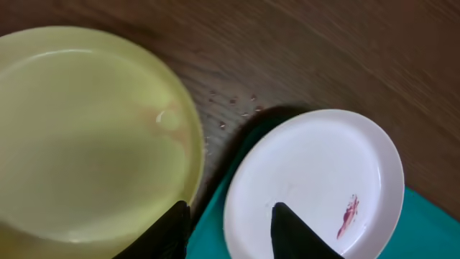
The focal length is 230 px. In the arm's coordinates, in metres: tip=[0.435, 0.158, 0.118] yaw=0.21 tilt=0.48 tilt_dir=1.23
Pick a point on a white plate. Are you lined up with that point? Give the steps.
White plate: at (315, 173)
Spot straight below the gripper: (195, 159)
Gap right in the image ≈ 0.117 m
Gap up in the image ≈ -0.015 m
Image right, in the arm's axes = (cos(yaw), sin(yaw)) = (cos(0.21), sin(0.21)) = (0.978, 0.208)
Image up, in the arm's axes = (-sin(yaw), cos(yaw)) = (-0.208, 0.978)
Move = gap right × image right + gap up × image up = 0.117 × (0.978, 0.208) + (-0.015) × (-0.208, 0.978) = (0.118, 0.010) m
Target = tip + move = (0.435, 0.158) + (0.118, 0.010) = (0.553, 0.168) m
Length of the move = √(0.118² + 0.010²) = 0.118 m
Lined up (within 0.02 m)? 0.118 ≥ 0.02, so no
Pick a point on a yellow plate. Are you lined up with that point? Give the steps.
Yellow plate: at (79, 137)
Spot straight below the gripper: (195, 159)
Gap right in the image ≈ -0.093 m
Gap up in the image ≈ 0.022 m
Image right, in the arm's axes = (cos(yaw), sin(yaw)) = (cos(0.21), sin(0.21)) = (0.978, 0.208)
Image up, in the arm's axes = (-sin(yaw), cos(yaw)) = (-0.208, 0.978)
Move = gap right × image right + gap up × image up = -0.093 × (0.978, 0.208) + 0.022 × (-0.208, 0.978) = (-0.096, 0.002) m
Target = tip + move = (0.435, 0.158) + (-0.096, 0.002) = (0.339, 0.160) m
Length of the move = √((-0.096)² + 0.002²) = 0.096 m
Lined up (within 0.02 m)? 0.096 ≥ 0.02, so no
